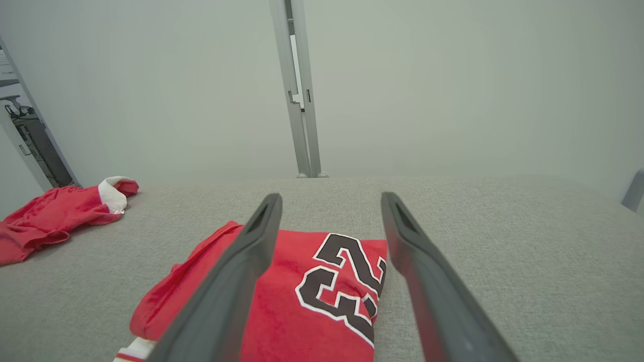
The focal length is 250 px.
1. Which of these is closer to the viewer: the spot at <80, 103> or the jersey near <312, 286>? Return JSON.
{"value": "jersey near <312, 286>"}
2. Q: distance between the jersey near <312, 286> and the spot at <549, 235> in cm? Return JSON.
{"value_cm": 29.2}
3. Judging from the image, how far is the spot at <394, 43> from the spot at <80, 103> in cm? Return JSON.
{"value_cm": 104.8}
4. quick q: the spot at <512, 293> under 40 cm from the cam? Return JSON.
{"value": true}
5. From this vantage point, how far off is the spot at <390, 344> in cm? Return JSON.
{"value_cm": 19.7}
